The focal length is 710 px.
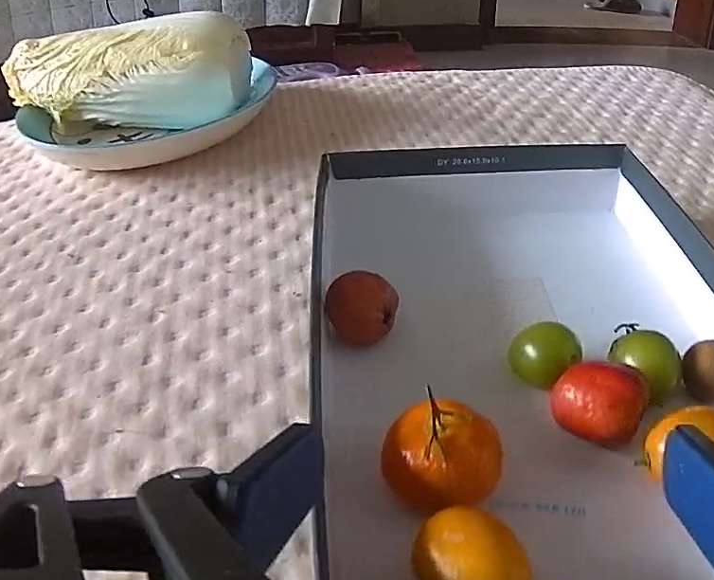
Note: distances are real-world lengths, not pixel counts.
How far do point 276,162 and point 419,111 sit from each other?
5.20 inches

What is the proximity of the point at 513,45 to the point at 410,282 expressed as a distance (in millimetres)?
2194

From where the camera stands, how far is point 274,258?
0.367 m

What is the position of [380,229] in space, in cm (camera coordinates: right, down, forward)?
(1.2, -3.2, 37.1)

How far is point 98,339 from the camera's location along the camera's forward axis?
1.037 feet

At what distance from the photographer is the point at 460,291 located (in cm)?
32.9

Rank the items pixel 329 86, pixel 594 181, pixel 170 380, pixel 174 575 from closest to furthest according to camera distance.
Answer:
pixel 174 575
pixel 170 380
pixel 594 181
pixel 329 86

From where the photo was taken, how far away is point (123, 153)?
42.7 cm

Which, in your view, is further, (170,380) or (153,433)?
(170,380)

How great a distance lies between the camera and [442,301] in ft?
1.063

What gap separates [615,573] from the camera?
0.660 feet

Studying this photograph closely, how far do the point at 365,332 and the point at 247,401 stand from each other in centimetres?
5.6

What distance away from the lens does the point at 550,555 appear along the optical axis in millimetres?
210

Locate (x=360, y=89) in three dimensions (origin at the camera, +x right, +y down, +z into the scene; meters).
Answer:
(0.000, -0.164, 0.568)

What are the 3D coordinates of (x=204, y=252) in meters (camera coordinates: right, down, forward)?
(-0.082, -0.019, 0.373)

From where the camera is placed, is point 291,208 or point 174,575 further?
point 291,208

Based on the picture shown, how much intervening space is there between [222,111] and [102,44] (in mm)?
103

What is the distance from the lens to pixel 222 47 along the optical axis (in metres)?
0.463

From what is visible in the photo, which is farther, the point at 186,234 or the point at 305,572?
the point at 186,234

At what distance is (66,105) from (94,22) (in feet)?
4.425

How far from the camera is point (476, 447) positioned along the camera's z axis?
214 millimetres

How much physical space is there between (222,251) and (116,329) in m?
0.078

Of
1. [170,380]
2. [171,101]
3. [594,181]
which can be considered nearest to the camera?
[170,380]
